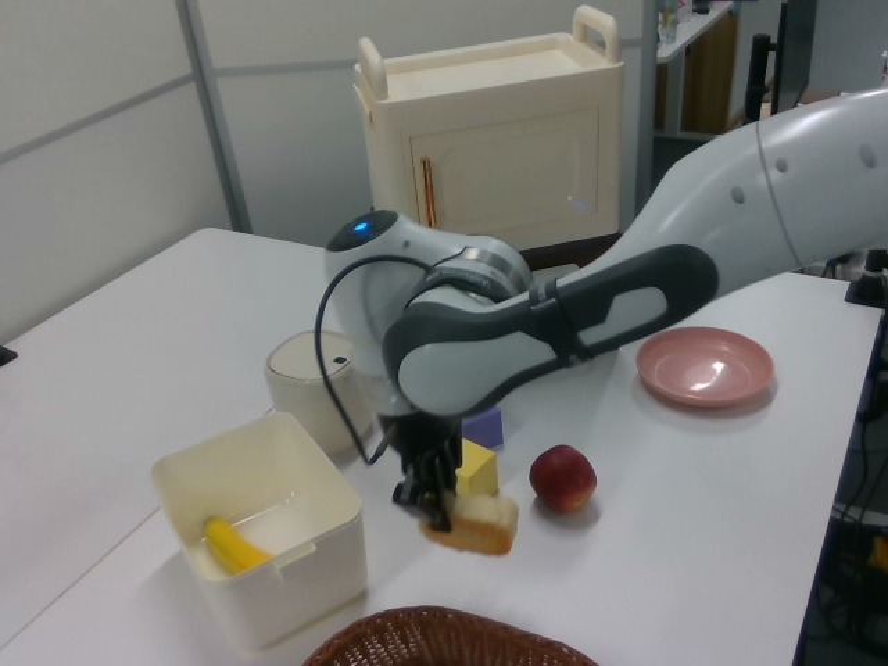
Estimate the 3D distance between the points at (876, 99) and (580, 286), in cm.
22.7
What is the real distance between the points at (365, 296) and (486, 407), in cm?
14.5
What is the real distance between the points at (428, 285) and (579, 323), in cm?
14.2
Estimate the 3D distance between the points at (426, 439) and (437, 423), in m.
0.02
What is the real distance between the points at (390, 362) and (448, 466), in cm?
26.5
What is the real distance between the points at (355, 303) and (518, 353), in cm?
17.1
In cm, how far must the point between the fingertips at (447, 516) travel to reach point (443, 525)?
2.7
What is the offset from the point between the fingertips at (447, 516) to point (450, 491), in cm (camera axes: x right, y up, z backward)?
0.3, 2.8, 0.4
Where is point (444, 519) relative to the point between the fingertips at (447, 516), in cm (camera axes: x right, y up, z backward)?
-0.3, 0.3, 2.9
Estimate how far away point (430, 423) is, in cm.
81.0
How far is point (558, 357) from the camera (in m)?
0.62
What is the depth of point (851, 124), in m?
0.55
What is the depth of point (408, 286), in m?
0.73
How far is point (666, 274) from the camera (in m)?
0.58
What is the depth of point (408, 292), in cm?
73.0
